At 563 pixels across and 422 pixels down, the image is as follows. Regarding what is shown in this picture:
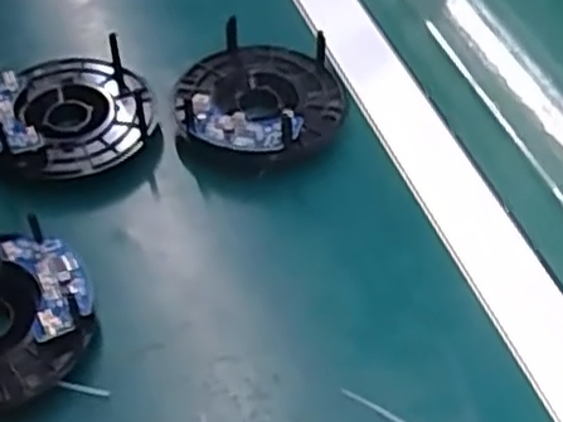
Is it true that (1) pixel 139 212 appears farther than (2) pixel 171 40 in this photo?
No

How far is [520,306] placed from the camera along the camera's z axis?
5.013 ft

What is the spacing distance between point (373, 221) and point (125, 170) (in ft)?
0.48

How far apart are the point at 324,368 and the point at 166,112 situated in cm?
19.1

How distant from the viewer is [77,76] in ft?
1.69

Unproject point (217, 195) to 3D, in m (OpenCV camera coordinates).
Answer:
(-0.037, -0.008, 0.477)

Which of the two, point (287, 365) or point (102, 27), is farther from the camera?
point (102, 27)

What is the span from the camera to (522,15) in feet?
3.36

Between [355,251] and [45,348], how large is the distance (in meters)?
0.16

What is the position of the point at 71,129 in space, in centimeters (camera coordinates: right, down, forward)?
(-12.1, -4.7, 48.4)

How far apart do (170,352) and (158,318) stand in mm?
22

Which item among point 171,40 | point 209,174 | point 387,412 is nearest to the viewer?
point 387,412

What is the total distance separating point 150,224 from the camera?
46.2 centimetres

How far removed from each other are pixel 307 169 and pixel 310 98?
0.05 m

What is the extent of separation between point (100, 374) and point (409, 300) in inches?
6.16

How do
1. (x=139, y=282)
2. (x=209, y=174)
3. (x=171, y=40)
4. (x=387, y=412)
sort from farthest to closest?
(x=171, y=40) → (x=209, y=174) → (x=139, y=282) → (x=387, y=412)

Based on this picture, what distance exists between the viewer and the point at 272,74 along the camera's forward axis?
516mm

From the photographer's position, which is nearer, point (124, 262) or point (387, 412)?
point (387, 412)

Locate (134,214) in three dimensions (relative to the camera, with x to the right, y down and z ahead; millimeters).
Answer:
(-83, 2, 468)

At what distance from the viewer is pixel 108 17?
0.58 m

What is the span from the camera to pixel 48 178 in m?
0.46

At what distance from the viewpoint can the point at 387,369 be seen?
393mm

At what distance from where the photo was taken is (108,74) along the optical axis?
0.51m
